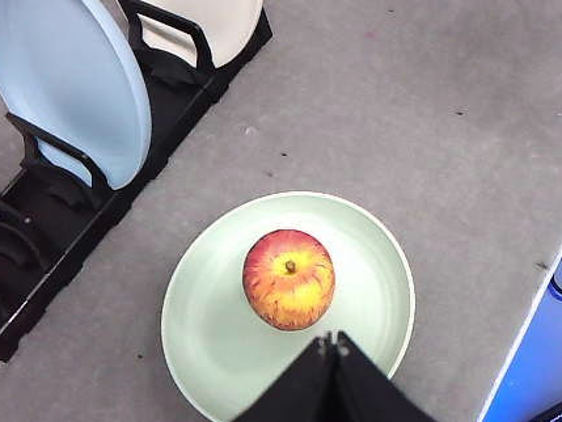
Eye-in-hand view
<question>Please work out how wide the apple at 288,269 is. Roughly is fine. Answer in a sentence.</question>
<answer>The apple at 288,269 measures 0.07 meters across.</answer>
